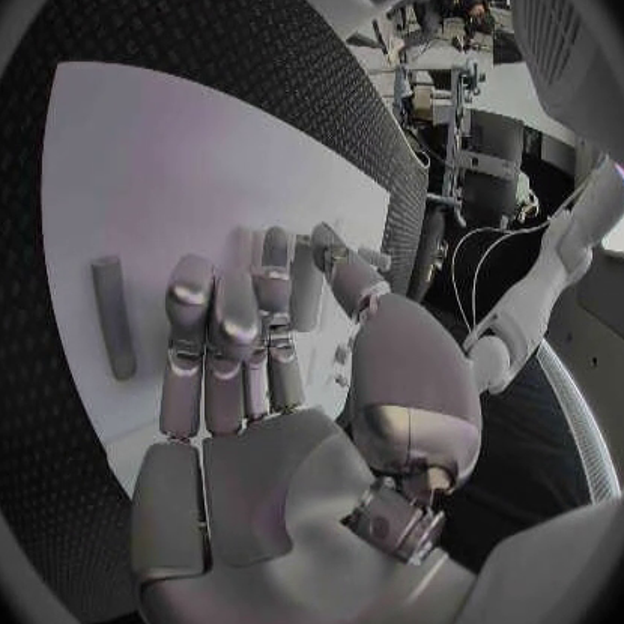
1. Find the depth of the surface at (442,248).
145.0 centimeters.
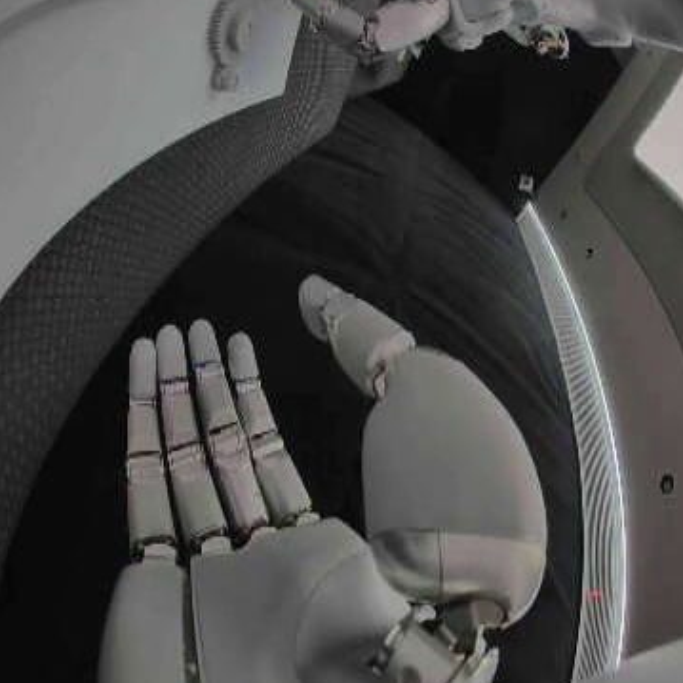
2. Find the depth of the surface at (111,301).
17.5 centimeters.
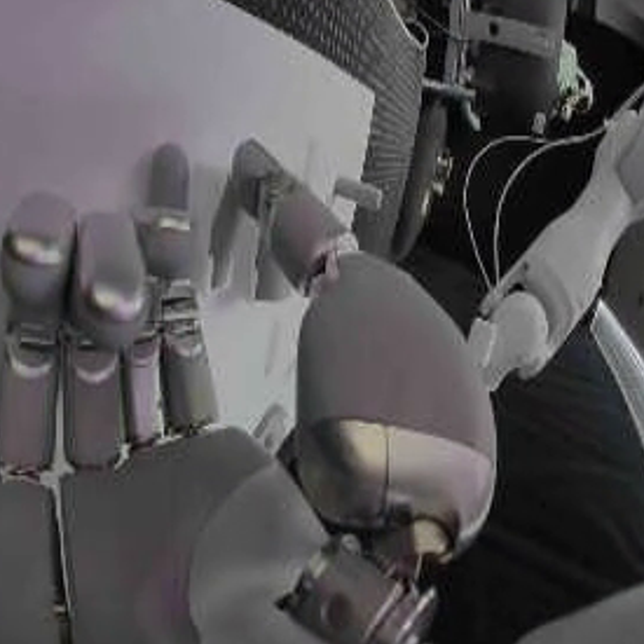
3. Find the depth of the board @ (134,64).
8.2 centimeters.
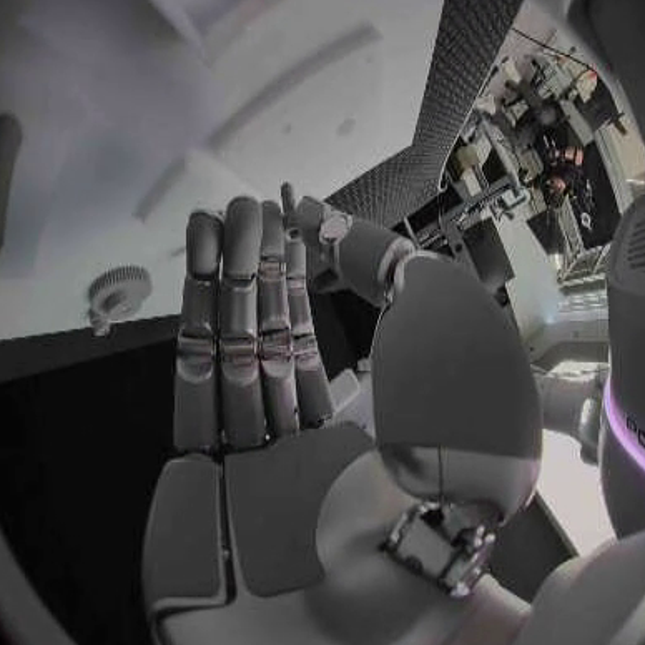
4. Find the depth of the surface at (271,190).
18.0 centimeters.
